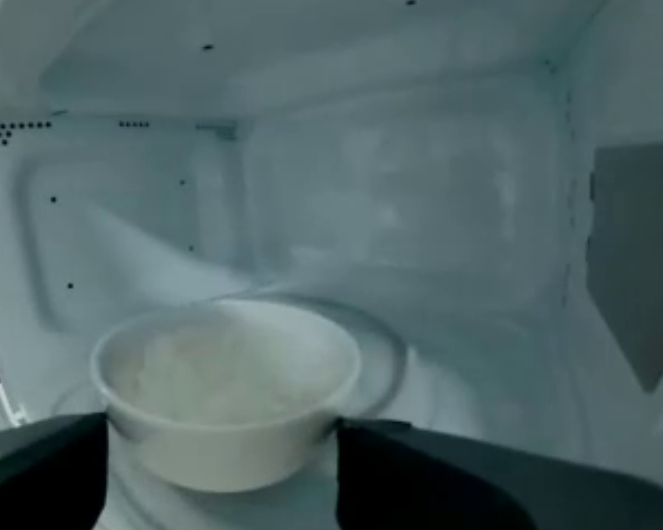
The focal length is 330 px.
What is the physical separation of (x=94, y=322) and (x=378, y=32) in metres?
0.271

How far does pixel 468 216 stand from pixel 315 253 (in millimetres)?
148

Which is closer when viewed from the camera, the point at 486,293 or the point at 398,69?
the point at 398,69

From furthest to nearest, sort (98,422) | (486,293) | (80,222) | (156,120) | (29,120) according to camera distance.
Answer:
(486,293)
(156,120)
(80,222)
(29,120)
(98,422)

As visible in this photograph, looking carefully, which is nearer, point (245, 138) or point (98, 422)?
point (98, 422)

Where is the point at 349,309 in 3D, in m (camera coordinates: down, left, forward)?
(0.035, -0.015, 0.273)

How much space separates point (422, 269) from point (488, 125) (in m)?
0.123

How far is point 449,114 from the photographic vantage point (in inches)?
9.66

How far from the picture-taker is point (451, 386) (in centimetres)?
18.5

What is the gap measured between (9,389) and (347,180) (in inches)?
12.09

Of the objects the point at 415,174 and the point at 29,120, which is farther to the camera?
the point at 415,174

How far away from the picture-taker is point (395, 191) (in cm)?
28.7

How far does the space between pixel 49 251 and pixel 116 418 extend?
0.559 feet

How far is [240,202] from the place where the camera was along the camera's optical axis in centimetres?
33.0

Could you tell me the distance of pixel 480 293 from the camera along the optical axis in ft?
0.870

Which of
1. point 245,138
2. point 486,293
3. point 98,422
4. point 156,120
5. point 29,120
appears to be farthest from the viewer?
point 245,138

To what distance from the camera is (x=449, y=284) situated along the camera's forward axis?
11.01 inches

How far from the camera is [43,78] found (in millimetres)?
104

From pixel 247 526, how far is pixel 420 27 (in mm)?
252

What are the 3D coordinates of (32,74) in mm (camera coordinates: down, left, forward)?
(-82, 117, 89)

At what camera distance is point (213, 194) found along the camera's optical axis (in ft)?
1.005

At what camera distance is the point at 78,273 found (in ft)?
0.635

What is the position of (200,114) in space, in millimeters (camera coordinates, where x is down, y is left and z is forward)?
(-133, 107, 258)
